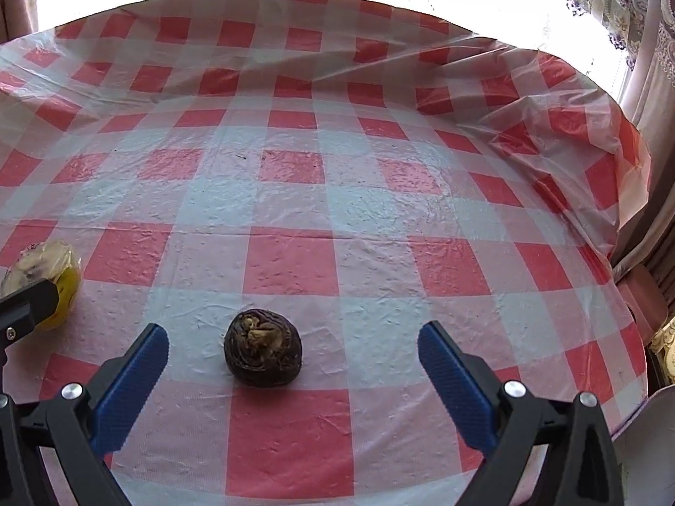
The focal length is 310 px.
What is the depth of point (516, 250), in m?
0.22
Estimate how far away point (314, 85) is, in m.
0.43
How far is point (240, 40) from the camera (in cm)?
41.9
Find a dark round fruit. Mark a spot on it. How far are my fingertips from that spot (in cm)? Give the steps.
Where the fingertips would meet: pixel (296, 325), depth ≈ 12.9 cm
Dark round fruit: pixel (263, 346), depth ≈ 13.1 cm
Forward = object depth - fingertip depth = 13.1 - 12.9 = 0.2 cm
Right of the fingertips ≈ -1.5 cm
Down from the fingertips ≈ 1.0 cm
Straight-line distance = √(forward² + right² + down²) = √(0.2² + (-1.5)² + 1.0²) = 1.8 cm
